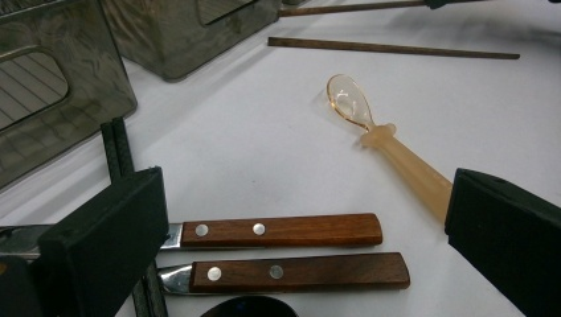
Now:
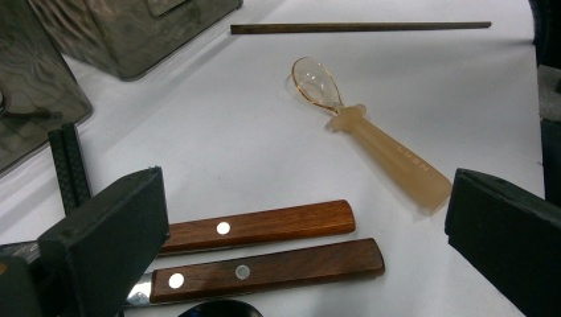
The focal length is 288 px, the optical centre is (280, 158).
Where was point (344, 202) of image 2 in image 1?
[373, 216]
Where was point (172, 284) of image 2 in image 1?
[211, 276]
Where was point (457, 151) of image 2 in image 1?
hidden
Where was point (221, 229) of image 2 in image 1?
[257, 229]
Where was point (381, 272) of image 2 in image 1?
[406, 286]
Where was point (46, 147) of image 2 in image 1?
[96, 137]
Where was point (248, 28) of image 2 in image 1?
[284, 41]
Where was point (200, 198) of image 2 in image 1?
[235, 199]
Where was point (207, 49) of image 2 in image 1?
[244, 58]
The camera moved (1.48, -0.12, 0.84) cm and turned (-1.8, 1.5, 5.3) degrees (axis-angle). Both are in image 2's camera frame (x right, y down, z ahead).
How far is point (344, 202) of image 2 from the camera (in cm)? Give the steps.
In image 1: (373, 216)
Lens distortion: small
With the camera's turn undone = (373, 216) rotated by (1.8, -1.5, -5.3) degrees = (369, 198)
Disparity in x = 369 - 344 = 25 px
Pixels from centre = 369 - 280 = 89 px
Depth = (focal length * move right - pixels from centre * move ahead) / disparity = (288 * 1.48 - 89 * 0.84) / 25 = (426.24 - 74.76) / 25 = 351.48 / 25 = 14.1 cm
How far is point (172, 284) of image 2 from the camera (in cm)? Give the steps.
In image 1: (211, 276)
Lens distortion: small
With the camera's turn undone = (211, 276) rotated by (1.8, -1.5, -5.3) degrees = (215, 272)
Disparity in x = 215 - 172 = 43 px
Pixels from centre = 215 - 280 = -65 px
Depth = (focal length * move right - pixels from centre * move ahead) / disparity = (288 * 1.48 - (-65) * 0.84) / 43 = (426.24 - (-54.6)) / 43 = 480.84 / 43 = 11.2 cm
